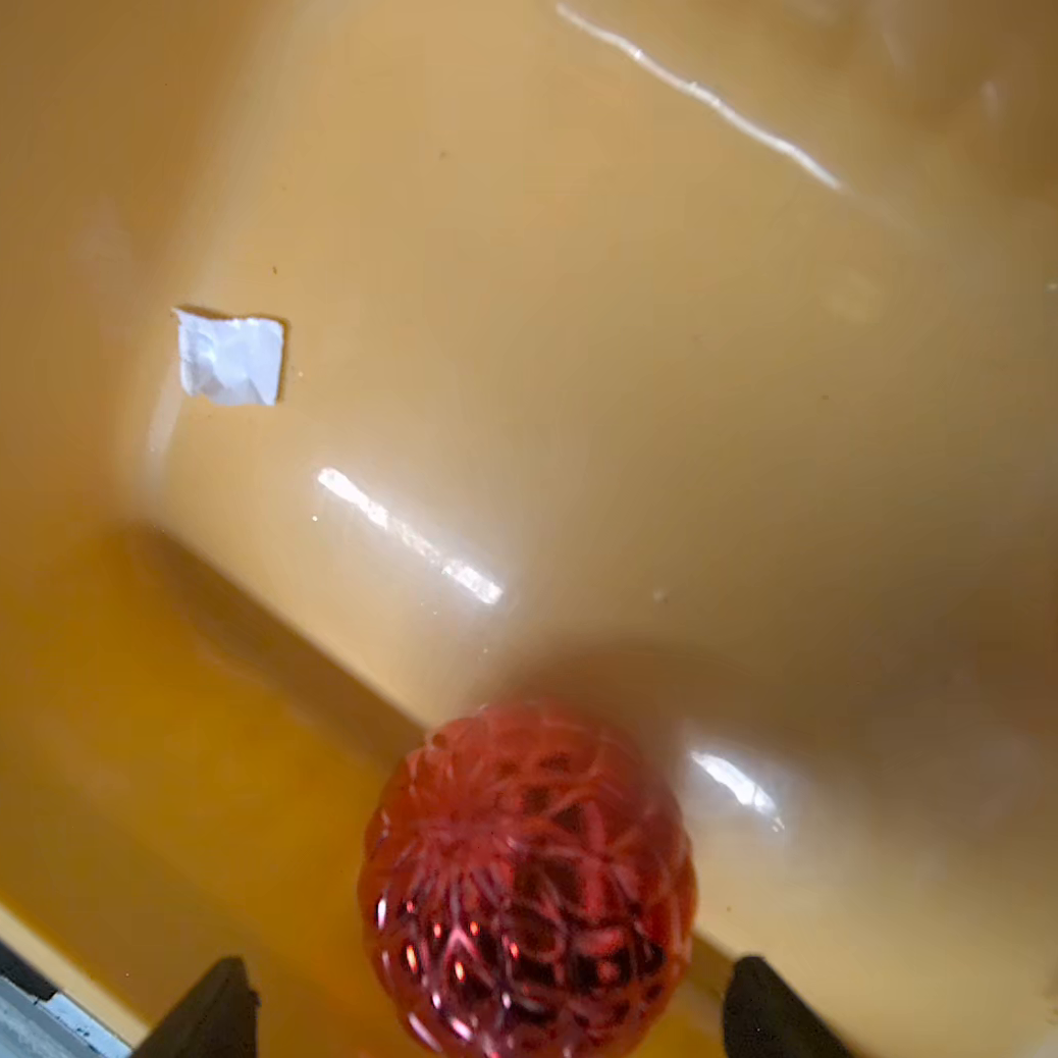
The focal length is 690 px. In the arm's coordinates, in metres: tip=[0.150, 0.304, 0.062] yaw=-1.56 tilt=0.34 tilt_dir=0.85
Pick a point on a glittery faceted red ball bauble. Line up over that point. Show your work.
Glittery faceted red ball bauble: at (527, 877)
Where the gripper would land: (495, 986)
Error right in the picture ≈ 0.003 m
Error up in the picture ≈ 0.014 m
Picture right, in the arm's axes = (cos(yaw), sin(yaw)) = (cos(-1.56), sin(-1.56)) = (0.011, -1.000)
Picture up, in the arm's axes = (-sin(yaw), cos(yaw)) = (1.000, 0.011)
Move = error right · picture right + error up · picture up = 0.003 · (0.011, -1.000) + 0.014 · (1.000, 0.011) = (0.014, -0.003) m
Goal = tip + move = (0.150, 0.304) + (0.014, -0.003) = (0.164, 0.301) m
Distance to move = √(0.014² + (-0.003)²) = 0.014 m
Lined up before moving (within 0.02 m)? 0.014 < 0.02, so yes
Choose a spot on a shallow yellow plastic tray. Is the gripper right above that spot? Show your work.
Shallow yellow plastic tray: at (827, 337)
Where the gripper would land: (495, 986)
Error right in the picture ≈ 0.042 m
Error up in the picture ≈ 0.086 m
Picture right, in the arm's axes = (cos(yaw), sin(yaw)) = (cos(-1.56), sin(-1.56)) = (0.011, -1.000)
Picture up, in the arm's axes = (-sin(yaw), cos(yaw)) = (1.000, 0.011)
Move = error right · picture right + error up · picture up = 0.042 · (0.011, -1.000) + 0.086 · (1.000, 0.011) = (0.086, -0.041) m
Goal = tip + move = (0.150, 0.304) + (0.086, -0.041) = (0.236, 0.263) m
Distance to move = √(0.086² + (-0.041)²) = 0.095 m
Lined up (within 0.02 m)? 0.095 ≥ 0.02, so no
